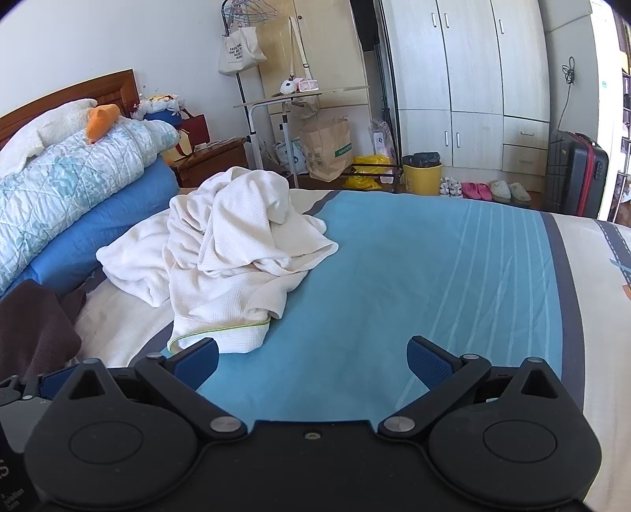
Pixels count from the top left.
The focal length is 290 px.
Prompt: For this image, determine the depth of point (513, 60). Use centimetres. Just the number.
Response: 106.1

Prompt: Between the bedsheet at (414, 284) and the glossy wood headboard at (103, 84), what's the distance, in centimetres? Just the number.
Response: 147.1

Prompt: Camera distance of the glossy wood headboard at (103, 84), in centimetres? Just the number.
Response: 87.0

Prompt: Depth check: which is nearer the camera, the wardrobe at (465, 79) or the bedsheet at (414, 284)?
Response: bedsheet

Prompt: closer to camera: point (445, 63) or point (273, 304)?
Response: point (273, 304)

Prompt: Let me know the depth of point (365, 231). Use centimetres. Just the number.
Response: 53.3

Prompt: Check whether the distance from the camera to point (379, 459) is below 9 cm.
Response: yep

